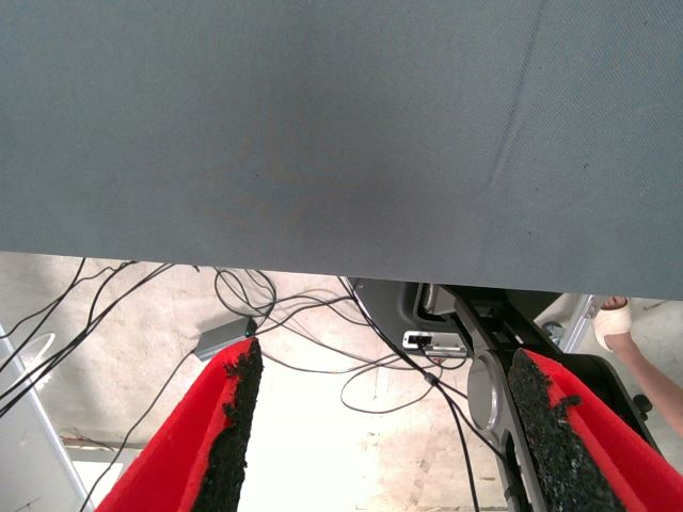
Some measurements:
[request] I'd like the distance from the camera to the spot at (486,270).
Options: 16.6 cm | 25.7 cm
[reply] 25.7 cm
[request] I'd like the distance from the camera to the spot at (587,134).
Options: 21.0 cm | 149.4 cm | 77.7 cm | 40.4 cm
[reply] 21.0 cm
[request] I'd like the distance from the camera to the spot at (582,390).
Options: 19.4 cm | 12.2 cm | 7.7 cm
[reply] 7.7 cm
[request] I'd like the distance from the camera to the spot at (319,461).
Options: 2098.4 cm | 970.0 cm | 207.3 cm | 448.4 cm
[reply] 207.3 cm
